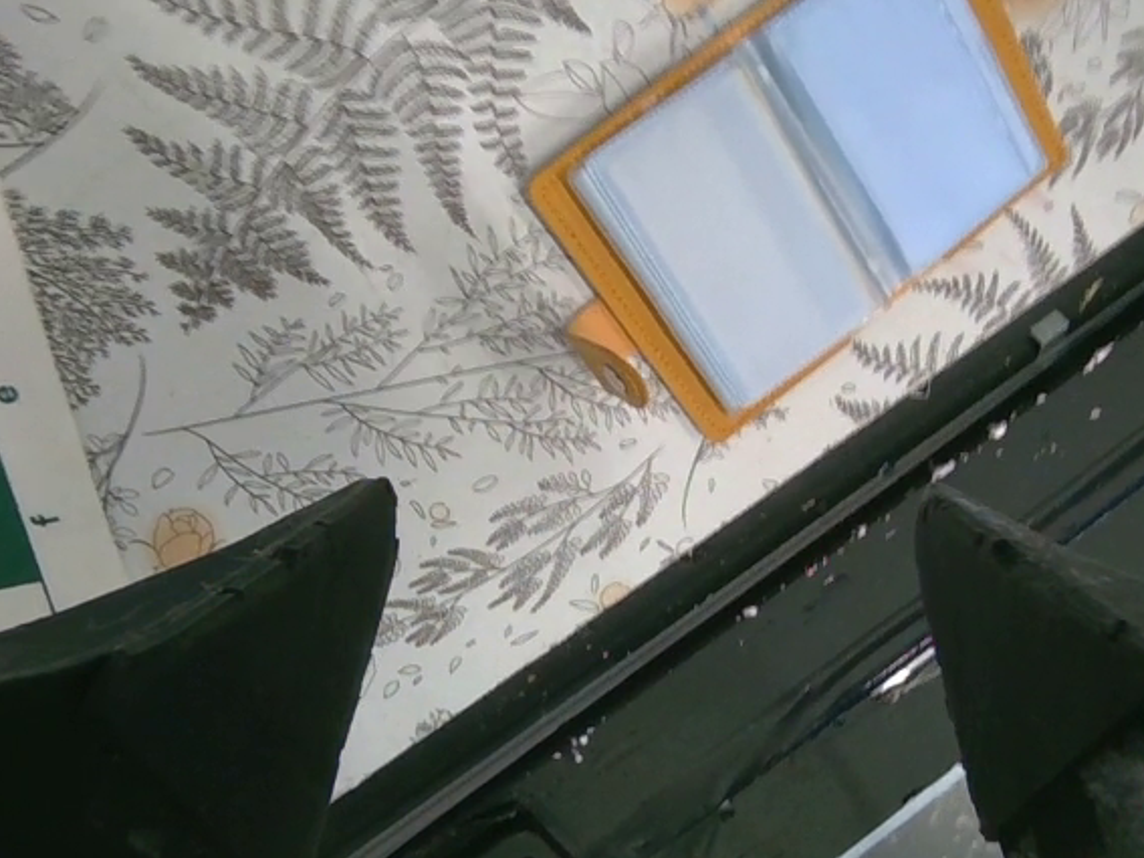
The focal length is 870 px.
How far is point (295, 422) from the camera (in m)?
0.252
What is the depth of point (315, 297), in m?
0.245
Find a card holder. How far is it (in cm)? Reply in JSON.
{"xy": [820, 152], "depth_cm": 26.6}
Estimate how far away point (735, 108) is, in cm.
25.6
